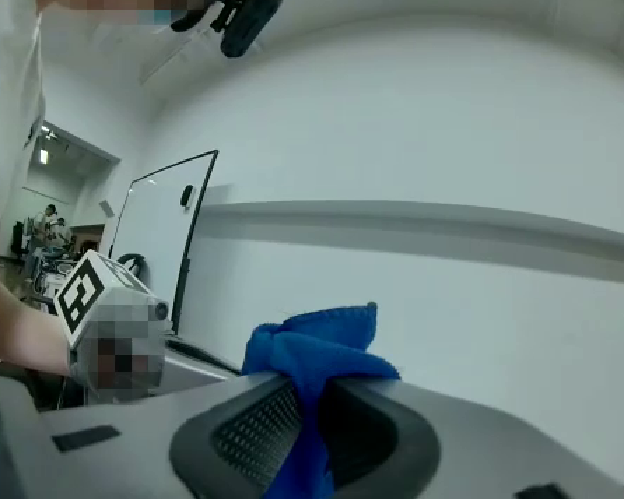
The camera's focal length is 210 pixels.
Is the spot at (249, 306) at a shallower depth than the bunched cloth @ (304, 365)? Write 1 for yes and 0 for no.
0
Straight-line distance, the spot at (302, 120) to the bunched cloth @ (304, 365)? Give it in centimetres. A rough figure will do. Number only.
117
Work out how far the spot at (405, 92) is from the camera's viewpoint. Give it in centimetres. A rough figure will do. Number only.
82
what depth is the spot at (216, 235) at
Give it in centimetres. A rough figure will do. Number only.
127
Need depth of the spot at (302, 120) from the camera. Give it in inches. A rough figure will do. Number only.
40
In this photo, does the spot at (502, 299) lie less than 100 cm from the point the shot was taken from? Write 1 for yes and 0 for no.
1
